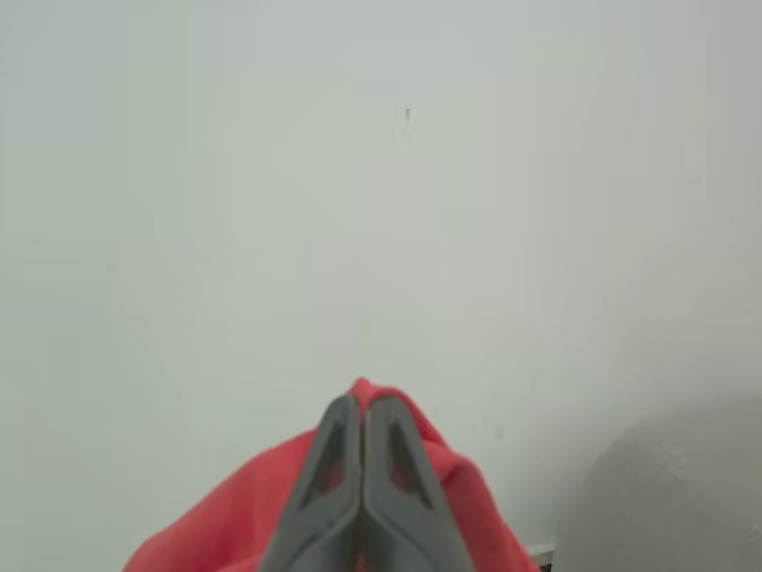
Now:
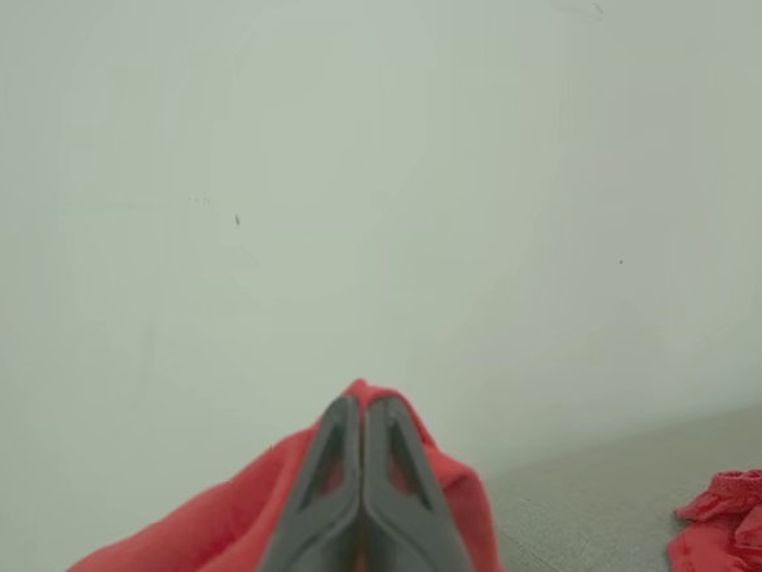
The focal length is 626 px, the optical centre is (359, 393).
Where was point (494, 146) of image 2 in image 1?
[694, 43]
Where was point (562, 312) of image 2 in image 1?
[744, 244]
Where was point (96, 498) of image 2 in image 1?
[241, 406]
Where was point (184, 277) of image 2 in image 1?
[347, 175]
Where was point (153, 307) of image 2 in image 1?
[313, 206]
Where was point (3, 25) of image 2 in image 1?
out of view
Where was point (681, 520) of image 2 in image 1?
out of view
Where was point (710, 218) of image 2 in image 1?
out of view
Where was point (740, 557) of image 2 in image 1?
out of view
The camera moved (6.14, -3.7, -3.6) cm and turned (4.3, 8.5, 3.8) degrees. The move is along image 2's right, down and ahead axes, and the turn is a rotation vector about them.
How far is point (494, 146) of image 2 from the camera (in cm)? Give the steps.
Same point in image 1: (694, 43)
Lens distortion: too large to triangulate
Estimated depth ≈ 70.9 cm
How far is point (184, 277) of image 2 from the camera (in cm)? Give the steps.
Same point in image 1: (347, 175)
Lens distortion: small
With the camera's turn undone = (347, 175) rotated by (-4.3, -8.5, -3.8) degrees = (242, 228)
Parallax in x = 242 - 184 = 58 px
Pixels from centre = 242 - 359 = -117 px
Depth = (focal length * move right - pixels from centre * move ahead) / parallax = (626 * 6.14 - (-117) * (-3.6)) / 58 = (3843.64 - 421.2) / 58 = 3422.44 / 58 = 59.0 cm
